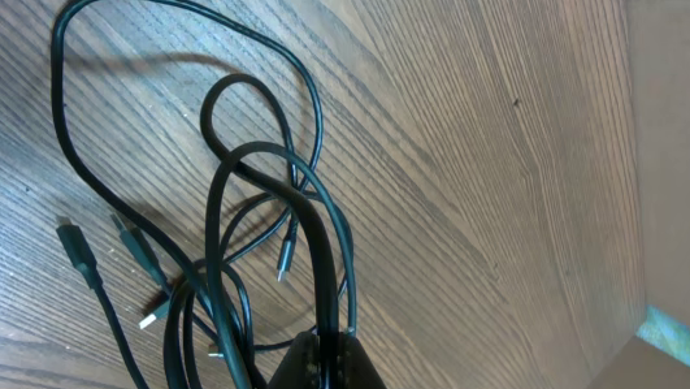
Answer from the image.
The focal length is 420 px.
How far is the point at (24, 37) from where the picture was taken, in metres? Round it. ~0.19 metres.
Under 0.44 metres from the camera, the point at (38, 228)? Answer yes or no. Yes.
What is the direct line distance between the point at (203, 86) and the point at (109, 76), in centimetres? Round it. ~5 centimetres.
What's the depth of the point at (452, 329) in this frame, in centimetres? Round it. ~50 centimetres.
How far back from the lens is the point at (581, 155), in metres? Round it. ~0.49 metres.
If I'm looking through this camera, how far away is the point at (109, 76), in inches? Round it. ~9 inches.
